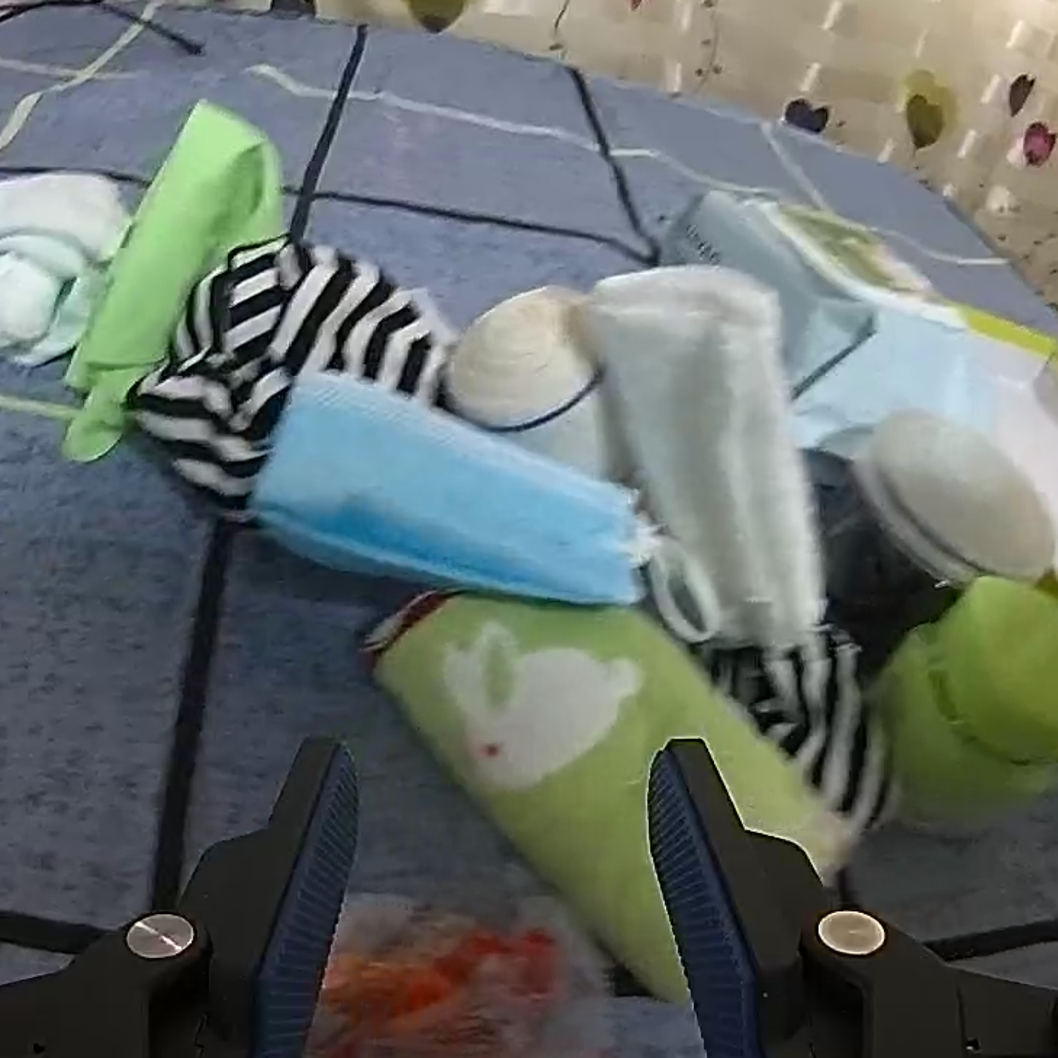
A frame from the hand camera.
Input: If this photo were flipped left to right, which half would the blue mask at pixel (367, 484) appear in, left or right?
1. right 2. left
Output: 1.
Input: Where would you grab the blue mask, its right or left side, to pull it out toward the nearest side edge of the image?
1. right 2. left
Output: 2.
